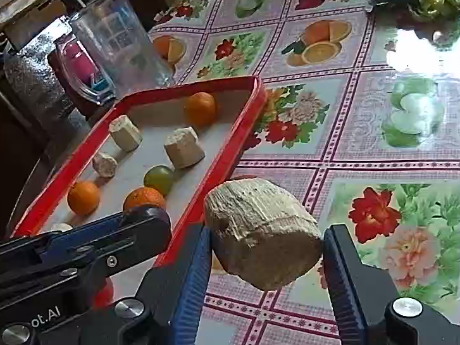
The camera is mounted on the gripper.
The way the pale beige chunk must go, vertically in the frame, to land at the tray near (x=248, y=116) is up.
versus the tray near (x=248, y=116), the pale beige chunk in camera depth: closer
